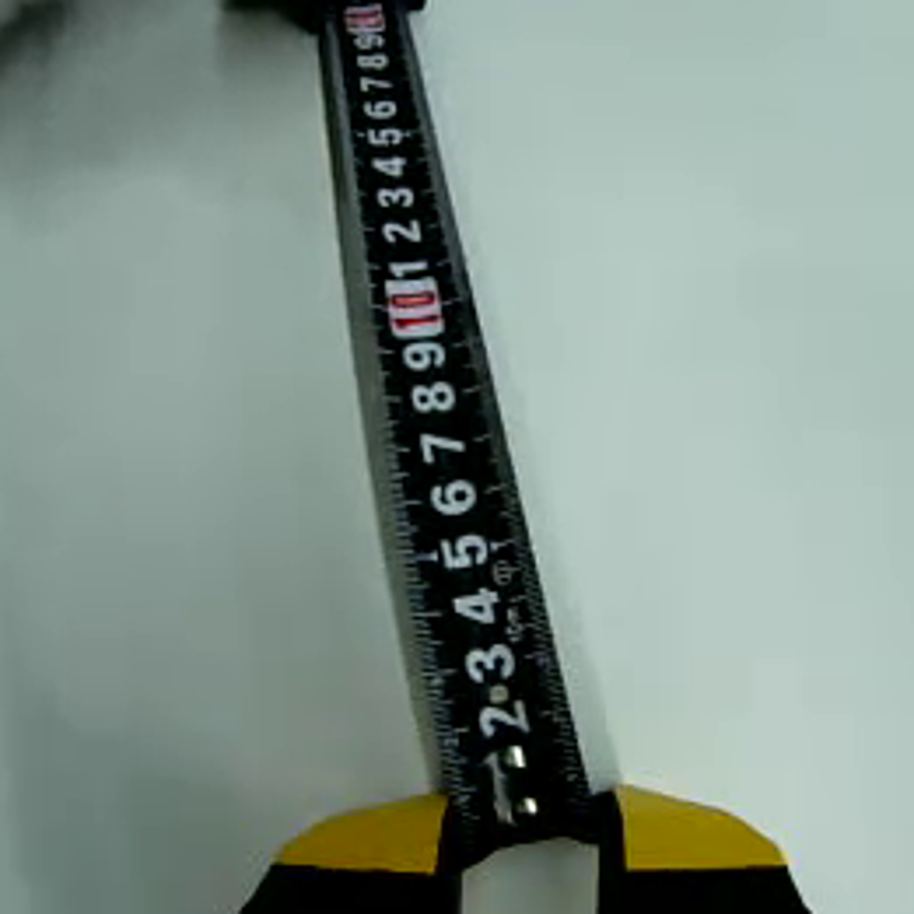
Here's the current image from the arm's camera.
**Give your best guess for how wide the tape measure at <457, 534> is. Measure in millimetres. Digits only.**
23

